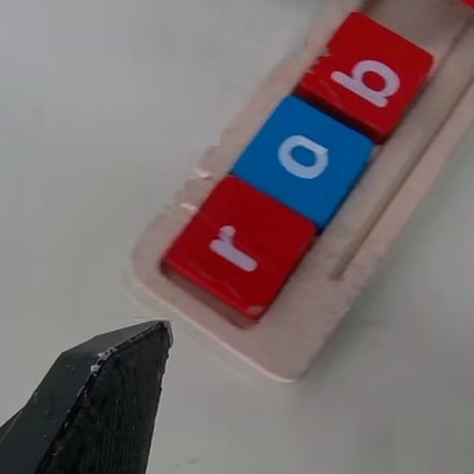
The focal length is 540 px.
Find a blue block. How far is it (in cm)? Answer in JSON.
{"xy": [305, 158], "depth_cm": 15.4}
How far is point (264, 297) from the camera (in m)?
0.14
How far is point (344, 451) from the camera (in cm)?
14.6
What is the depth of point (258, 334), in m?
0.15
